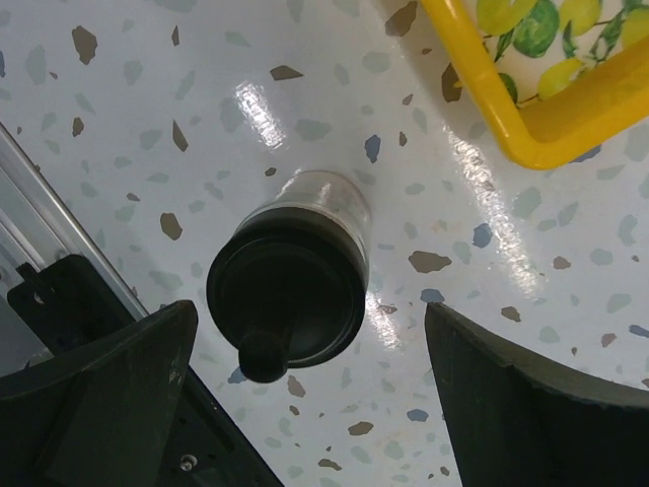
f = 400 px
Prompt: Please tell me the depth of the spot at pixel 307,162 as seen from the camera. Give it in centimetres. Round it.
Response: About 24 centimeters.

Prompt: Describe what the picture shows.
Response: Two dark gripper fingers reach over a speckled terrazzo-patterned surface toward a clear container with a black top, with a yellow-rimmed tray with a lemon print at the upper right and a metal rail with black parts at the left.

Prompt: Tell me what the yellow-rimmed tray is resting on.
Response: The yellow-rimmed tray is on the speckled white surface.

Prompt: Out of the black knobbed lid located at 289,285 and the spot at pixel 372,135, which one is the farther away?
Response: The spot at pixel 372,135.

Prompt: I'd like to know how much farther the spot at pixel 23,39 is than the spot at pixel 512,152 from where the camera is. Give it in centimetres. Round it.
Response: About 6 centimeters.

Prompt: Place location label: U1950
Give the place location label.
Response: U1950

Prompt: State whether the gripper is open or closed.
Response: The gripper is open.

